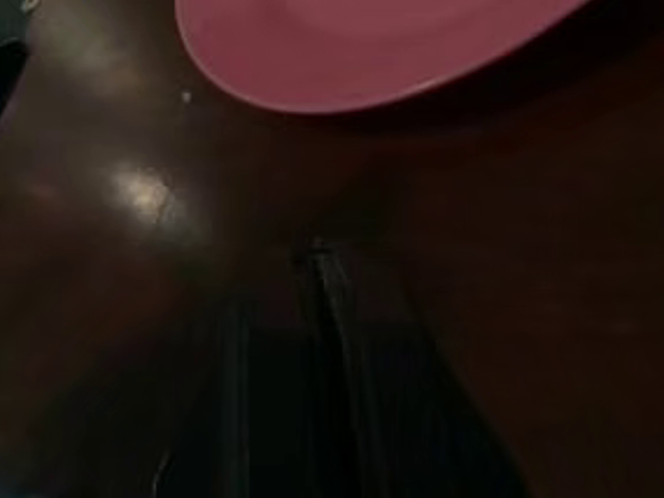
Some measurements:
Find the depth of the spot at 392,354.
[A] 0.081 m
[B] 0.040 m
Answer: [A]
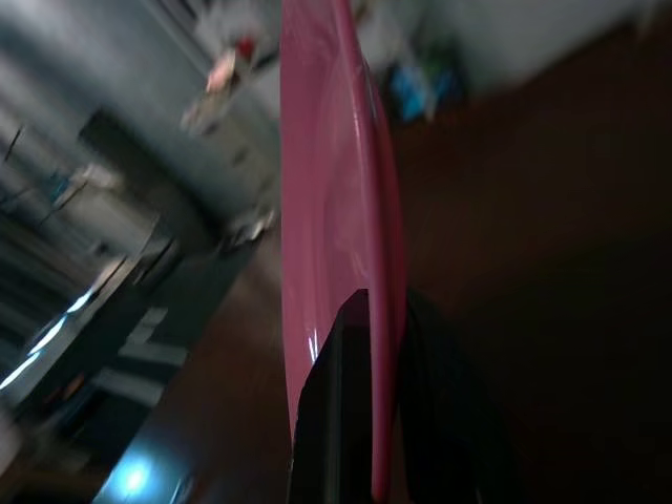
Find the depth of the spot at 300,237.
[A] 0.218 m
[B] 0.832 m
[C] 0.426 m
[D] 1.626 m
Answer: [A]
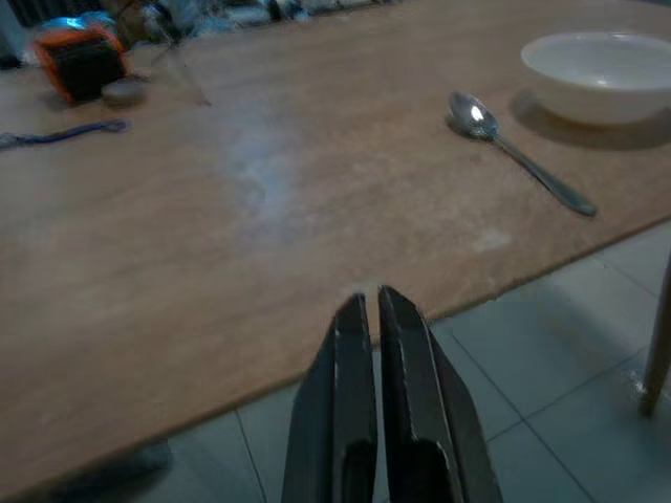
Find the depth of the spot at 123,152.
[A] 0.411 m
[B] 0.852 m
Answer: [A]
